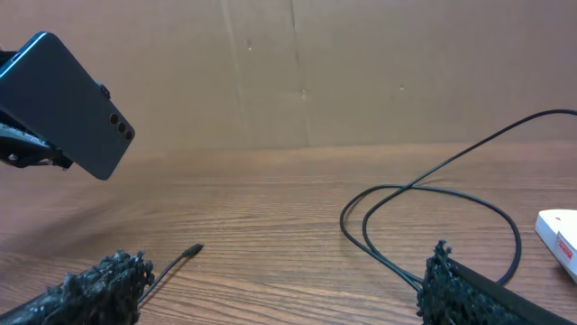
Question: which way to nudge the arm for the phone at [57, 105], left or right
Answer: Left

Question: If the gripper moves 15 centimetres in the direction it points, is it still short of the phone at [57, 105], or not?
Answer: Yes

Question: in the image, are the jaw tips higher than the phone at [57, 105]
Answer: No

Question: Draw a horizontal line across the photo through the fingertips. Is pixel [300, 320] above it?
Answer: No

